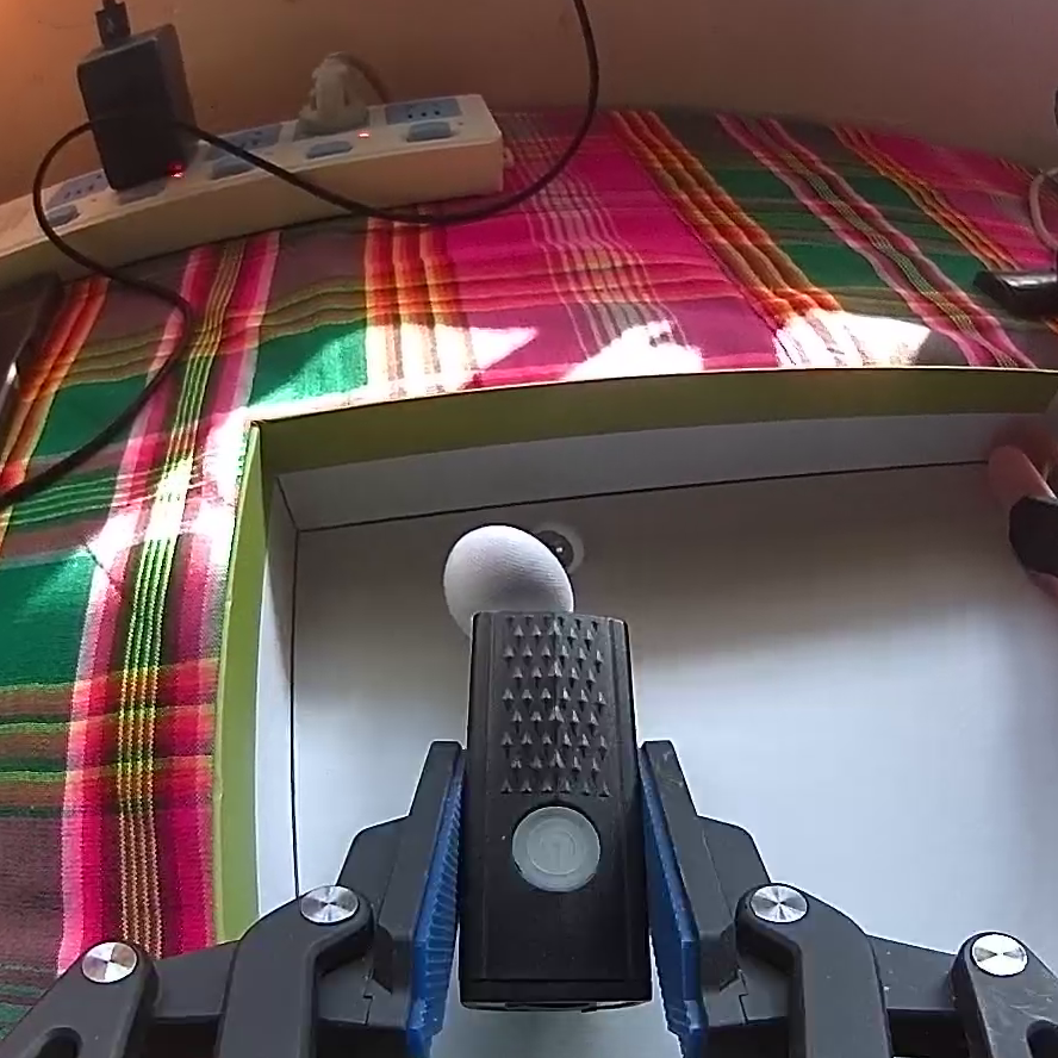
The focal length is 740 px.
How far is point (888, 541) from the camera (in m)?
0.165
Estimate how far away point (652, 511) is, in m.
0.167
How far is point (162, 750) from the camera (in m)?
0.132
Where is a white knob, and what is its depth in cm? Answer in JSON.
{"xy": [498, 566], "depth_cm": 13.0}
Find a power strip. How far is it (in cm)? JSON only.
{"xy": [418, 151], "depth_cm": 25.1}
